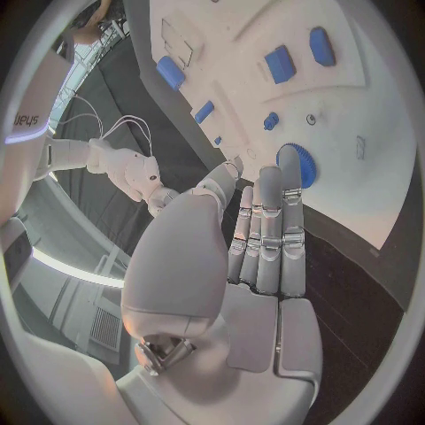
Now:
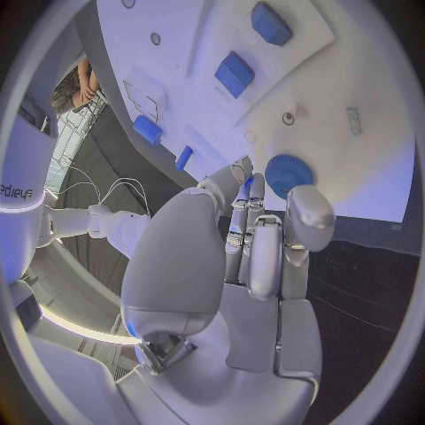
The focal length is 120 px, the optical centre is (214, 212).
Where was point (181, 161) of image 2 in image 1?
[200, 114]
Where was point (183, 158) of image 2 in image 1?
[203, 111]
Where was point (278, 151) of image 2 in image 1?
[294, 140]
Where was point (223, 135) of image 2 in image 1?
[249, 105]
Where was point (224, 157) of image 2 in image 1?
[243, 125]
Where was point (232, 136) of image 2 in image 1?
[257, 110]
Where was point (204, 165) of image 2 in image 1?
[220, 124]
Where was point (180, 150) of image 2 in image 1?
[201, 102]
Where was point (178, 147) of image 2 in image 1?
[200, 99]
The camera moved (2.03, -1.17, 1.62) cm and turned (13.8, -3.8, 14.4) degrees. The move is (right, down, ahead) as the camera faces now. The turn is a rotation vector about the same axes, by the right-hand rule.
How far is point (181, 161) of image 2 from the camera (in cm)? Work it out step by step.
Same point in image 1: (200, 114)
Lens distortion: too large to triangulate
Depth ≈ 20.1 cm
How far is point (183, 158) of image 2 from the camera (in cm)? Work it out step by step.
Same point in image 1: (203, 111)
Lens distortion: too large to triangulate
Depth ≈ 20.2 cm
